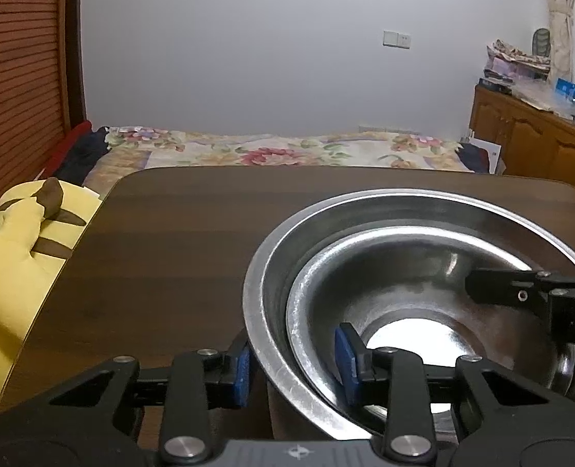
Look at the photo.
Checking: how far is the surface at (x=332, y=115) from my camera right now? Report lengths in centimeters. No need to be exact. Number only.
219
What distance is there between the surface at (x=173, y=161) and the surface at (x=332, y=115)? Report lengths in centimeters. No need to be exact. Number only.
128
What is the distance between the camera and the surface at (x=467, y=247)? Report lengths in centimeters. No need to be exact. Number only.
20
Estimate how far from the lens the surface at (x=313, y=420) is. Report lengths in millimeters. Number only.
95
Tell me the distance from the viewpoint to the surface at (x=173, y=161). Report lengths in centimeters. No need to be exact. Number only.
119
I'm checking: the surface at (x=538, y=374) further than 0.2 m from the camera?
no
